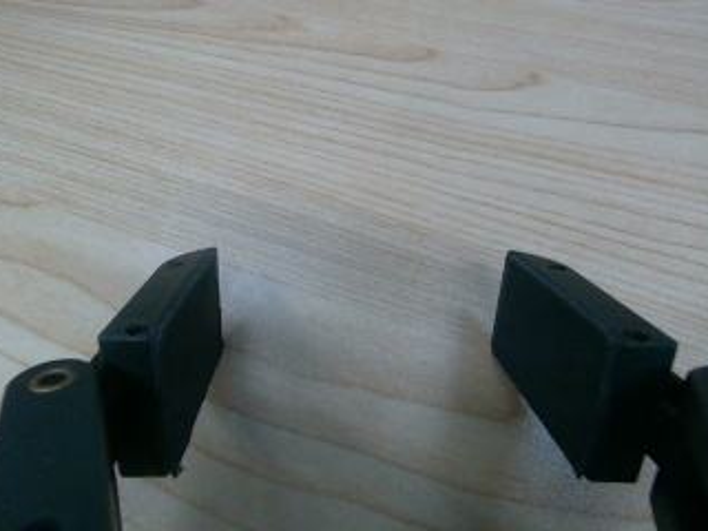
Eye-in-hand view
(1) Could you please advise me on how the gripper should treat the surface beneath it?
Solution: Lower the fingers slowly and avoid pressing or dragging their tips, so the surface isn't scratched.
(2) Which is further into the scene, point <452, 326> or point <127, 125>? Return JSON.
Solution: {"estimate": "point <127, 125>"}
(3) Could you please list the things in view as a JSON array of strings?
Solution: ["left black gripper finger", "right black gripper finger", "pale wood-grain surface"]
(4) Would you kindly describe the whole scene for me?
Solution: Two black gripper fingers reach in from the lower left and lower right, with an open gap between them. Below them is a pale surface with a wood-grain pattern. Nothing is being held, and no loose objects are in view.
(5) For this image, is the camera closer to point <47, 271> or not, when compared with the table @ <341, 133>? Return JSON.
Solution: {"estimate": true}
